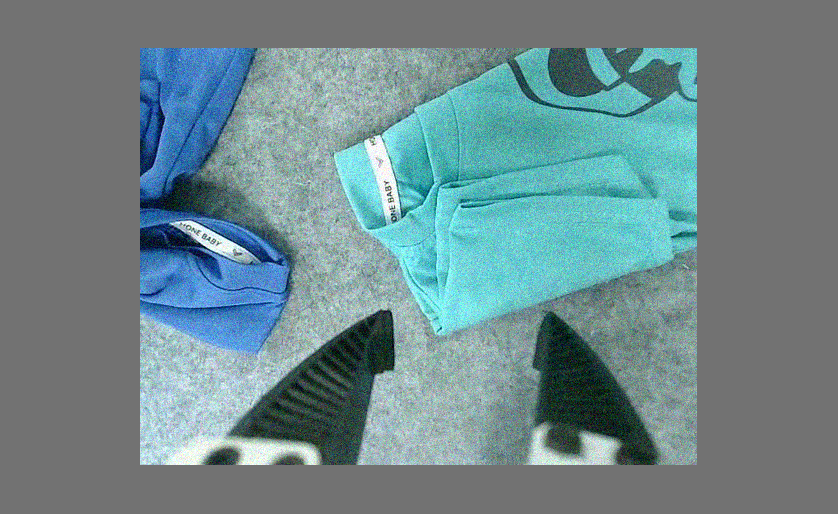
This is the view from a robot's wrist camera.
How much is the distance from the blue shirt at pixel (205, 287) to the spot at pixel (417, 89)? 163 mm
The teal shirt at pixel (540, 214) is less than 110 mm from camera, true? no
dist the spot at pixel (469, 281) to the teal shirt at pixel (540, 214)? 53 mm
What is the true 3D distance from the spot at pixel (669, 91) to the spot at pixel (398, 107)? 145 mm
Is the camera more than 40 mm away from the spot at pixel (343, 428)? yes
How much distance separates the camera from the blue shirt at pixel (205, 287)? 221 mm
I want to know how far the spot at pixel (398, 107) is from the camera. 226 mm
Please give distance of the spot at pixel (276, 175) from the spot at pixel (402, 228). 85 mm
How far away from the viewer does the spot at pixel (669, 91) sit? 209 mm
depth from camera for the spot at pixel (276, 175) 232 mm
